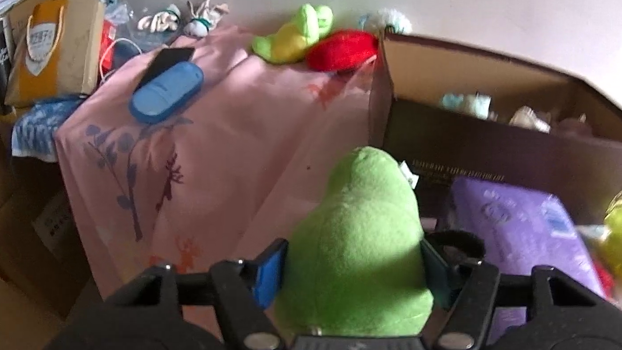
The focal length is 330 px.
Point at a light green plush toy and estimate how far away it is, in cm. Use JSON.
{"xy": [353, 271], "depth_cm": 11.8}
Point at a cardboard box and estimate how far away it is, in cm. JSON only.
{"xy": [442, 145], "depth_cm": 23.7}
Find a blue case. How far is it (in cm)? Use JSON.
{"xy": [171, 90], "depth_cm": 40.7}
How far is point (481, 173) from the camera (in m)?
0.247
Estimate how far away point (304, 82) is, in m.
0.532
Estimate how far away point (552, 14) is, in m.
0.593
